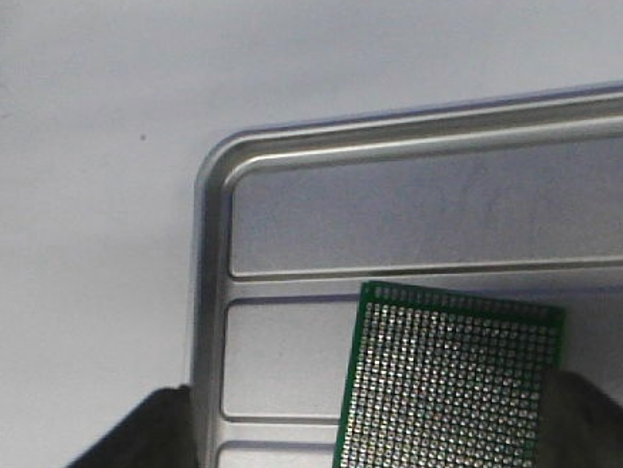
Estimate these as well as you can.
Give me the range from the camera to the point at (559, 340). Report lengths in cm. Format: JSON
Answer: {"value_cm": 19.2}
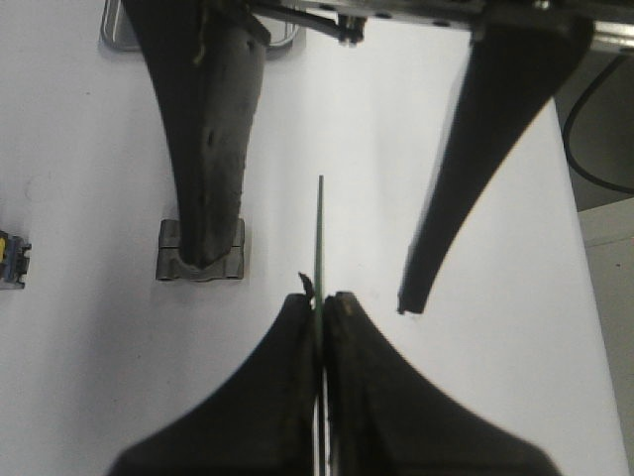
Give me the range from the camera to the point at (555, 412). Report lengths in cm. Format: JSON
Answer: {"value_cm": 28.0}
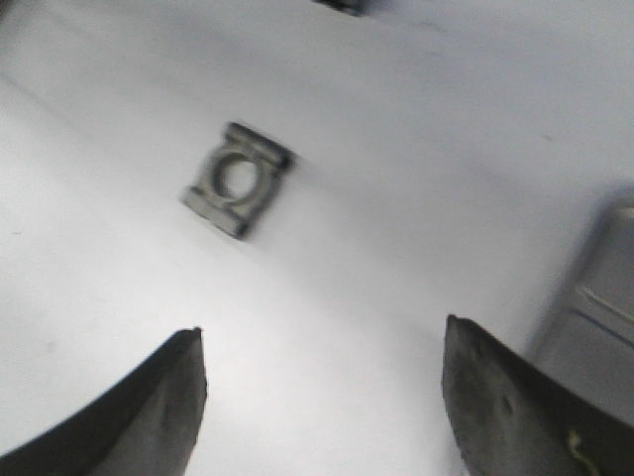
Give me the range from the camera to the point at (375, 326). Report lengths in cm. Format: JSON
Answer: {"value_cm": 22.2}
